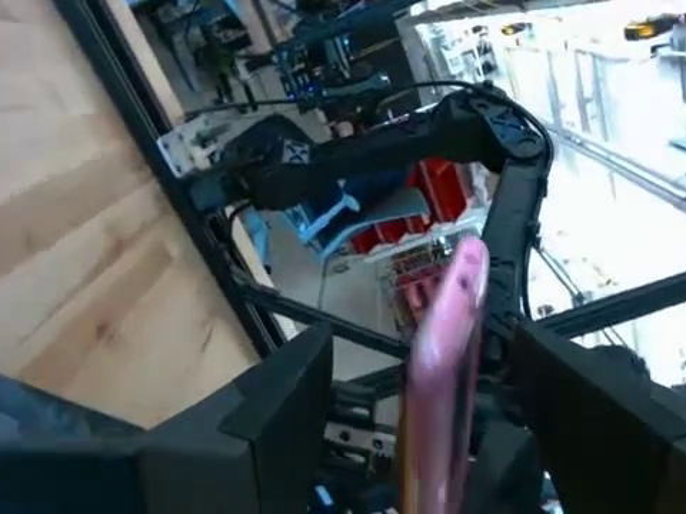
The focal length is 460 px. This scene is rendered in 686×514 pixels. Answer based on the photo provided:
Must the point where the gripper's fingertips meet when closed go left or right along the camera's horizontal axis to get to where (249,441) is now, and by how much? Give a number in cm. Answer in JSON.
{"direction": "left", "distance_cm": 3.0}

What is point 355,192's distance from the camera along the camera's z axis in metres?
2.491

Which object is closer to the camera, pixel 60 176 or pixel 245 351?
pixel 60 176

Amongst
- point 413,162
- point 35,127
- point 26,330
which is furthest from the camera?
point 413,162

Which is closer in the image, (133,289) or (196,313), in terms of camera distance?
(133,289)

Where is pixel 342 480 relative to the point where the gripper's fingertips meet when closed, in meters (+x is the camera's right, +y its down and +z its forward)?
(-0.019, 0.120, 0.180)

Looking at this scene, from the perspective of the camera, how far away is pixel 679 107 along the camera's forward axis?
114.78 inches

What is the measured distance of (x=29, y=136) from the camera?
1.369 ft

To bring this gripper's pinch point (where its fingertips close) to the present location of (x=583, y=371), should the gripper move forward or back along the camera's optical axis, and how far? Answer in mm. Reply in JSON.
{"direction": "back", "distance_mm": 35}

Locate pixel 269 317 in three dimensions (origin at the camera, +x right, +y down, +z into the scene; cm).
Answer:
(-11.1, 9.3, 72.0)

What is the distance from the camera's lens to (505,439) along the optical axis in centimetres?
22.6

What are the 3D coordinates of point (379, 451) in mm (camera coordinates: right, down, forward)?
(22, 116, 274)

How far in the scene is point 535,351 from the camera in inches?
3.41

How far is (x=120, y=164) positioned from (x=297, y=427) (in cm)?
54.0

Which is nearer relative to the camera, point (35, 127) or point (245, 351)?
point (35, 127)

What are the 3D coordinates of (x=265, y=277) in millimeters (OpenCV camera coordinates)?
(-125, 34, 761)

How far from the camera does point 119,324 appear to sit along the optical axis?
1.452ft

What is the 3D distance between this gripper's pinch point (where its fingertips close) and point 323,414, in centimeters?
3.1

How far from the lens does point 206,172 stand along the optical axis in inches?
24.26

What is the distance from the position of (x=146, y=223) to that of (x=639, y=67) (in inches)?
148.52

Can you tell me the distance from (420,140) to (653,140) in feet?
11.786

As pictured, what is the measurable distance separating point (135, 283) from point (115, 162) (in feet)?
0.466

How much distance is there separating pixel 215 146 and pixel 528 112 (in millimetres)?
440

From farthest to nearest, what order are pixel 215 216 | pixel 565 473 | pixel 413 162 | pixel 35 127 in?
pixel 215 216, pixel 413 162, pixel 35 127, pixel 565 473

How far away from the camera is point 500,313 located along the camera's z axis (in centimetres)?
34.6

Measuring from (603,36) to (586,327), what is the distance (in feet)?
12.075

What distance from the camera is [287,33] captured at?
7.084ft
